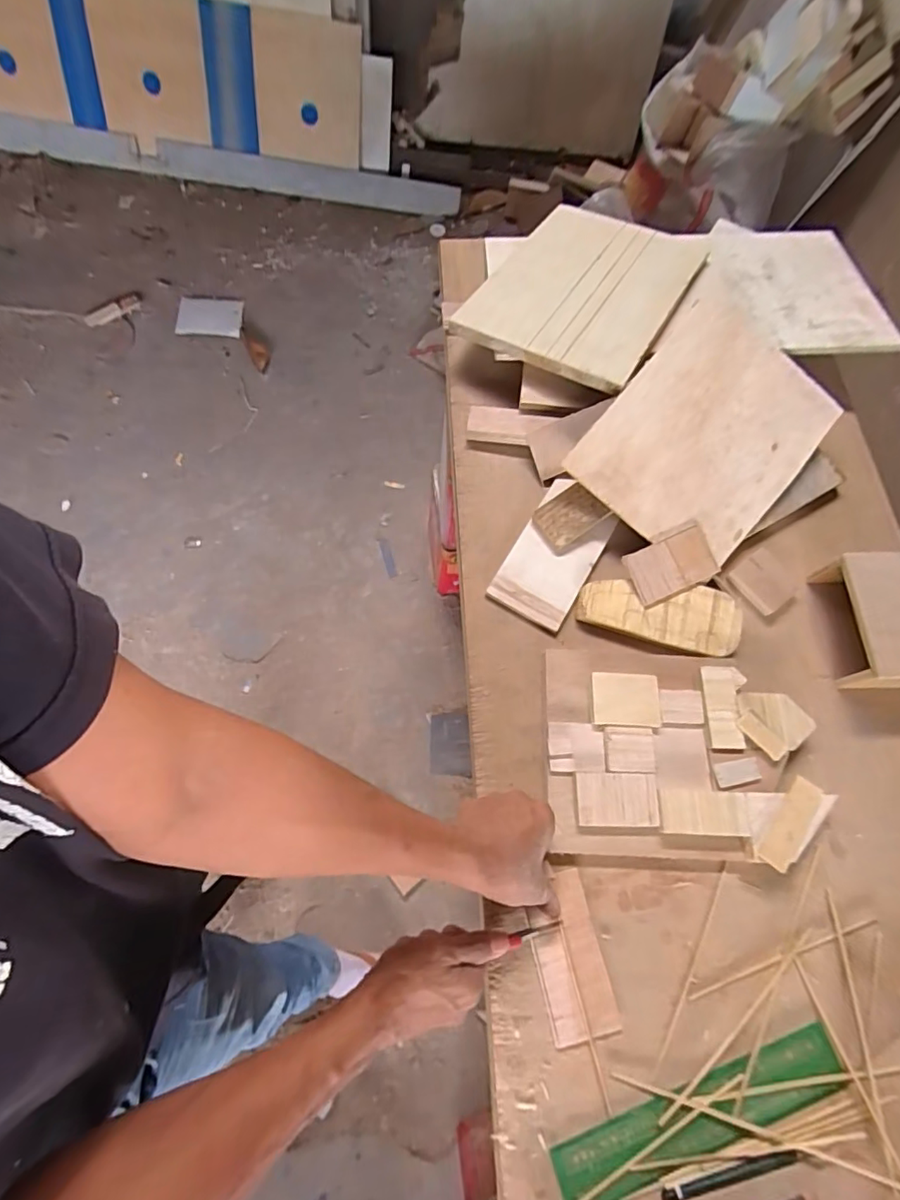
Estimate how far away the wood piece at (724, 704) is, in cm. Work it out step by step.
Edge pixels: (722, 666), (723, 752)
Physical span ≈ 8.5 cm
Span in the image = √((723 − 722)² + (752 − 666)²) = 86 px
Focal length ≈ 540 px
Depth = focal length × physical span / span in the image = 540 × 8.5 / 86 = 53.4 cm
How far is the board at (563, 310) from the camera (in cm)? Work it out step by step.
Edge pixels: (447, 330), (707, 238)
Physical span ≈ 35.9 cm
Span in the image = √((707 − 447)² + (330 − 238)²) = 276 px
Depth = focal length × physical span / span in the image = 540 × 35.9 / 276 = 70.2 cm
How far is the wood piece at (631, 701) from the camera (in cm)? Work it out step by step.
Edge pixels: (591, 700), (660, 700)
Physical span ≈ 6.9 cm
Span in the image = 660 − 591 = 69 px
Depth = focal length × physical span / span in the image = 540 × 6.9 / 69 = 54.0 cm
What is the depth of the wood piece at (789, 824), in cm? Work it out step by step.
Edge pixels: (814, 784), (766, 865)
Physical span ≈ 8.6 cm
Span in the image = √((814 − 766)² + (865 − 784)²) = 94 px
Depth = focal length × physical span / span in the image = 540 × 8.6 / 94 = 49.4 cm
